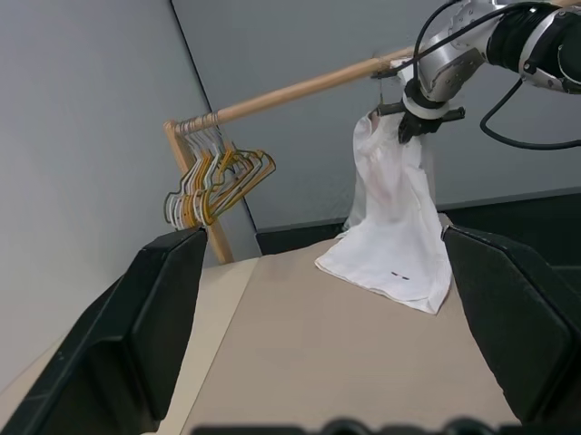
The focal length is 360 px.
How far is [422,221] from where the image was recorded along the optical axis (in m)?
0.53

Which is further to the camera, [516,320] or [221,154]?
[221,154]

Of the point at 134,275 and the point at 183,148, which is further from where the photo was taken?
the point at 183,148

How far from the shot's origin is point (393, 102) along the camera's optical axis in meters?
0.56

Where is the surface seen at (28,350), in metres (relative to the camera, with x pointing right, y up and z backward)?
(-0.466, -0.230, -0.631)

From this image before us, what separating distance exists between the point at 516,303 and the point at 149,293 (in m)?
0.07

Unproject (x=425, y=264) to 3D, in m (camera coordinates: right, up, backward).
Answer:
(0.206, -0.065, -0.545)

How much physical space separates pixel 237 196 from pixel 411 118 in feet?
1.24

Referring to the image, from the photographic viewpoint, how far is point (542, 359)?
6.5 cm

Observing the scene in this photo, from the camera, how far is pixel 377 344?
16.70 inches

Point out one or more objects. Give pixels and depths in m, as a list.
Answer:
- white shorts [390,236]: 0.642 m

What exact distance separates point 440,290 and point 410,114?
24.6 cm

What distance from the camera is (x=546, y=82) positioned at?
330 mm

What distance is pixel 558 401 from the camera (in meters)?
0.06

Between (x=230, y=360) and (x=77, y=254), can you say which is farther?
(x=77, y=254)

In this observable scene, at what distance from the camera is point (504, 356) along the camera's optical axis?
77mm

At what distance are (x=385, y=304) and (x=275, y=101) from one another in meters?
0.42

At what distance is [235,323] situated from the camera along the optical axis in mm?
566
